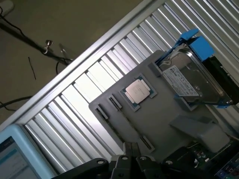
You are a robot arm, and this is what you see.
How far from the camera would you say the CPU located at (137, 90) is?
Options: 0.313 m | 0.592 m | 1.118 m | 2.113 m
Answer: 0.313 m
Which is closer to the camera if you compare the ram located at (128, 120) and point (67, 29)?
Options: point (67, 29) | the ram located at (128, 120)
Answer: the ram located at (128, 120)
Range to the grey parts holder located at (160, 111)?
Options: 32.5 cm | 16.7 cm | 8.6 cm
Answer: 32.5 cm
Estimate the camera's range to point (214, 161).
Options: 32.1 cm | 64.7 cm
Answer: 32.1 cm
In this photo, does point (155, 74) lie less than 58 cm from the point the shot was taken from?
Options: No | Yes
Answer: Yes
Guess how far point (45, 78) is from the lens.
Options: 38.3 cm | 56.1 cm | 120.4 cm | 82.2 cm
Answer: 120.4 cm
